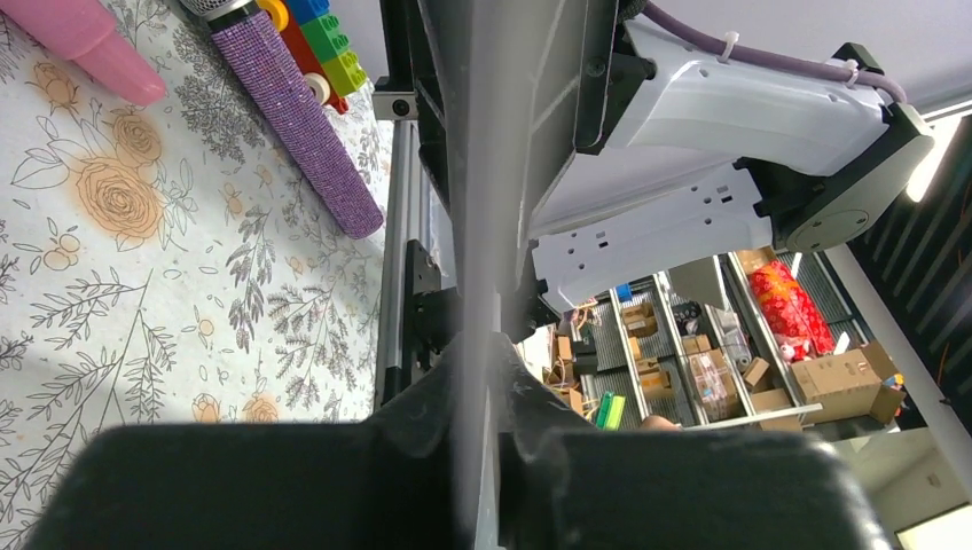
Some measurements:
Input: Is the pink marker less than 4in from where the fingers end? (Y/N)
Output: N.
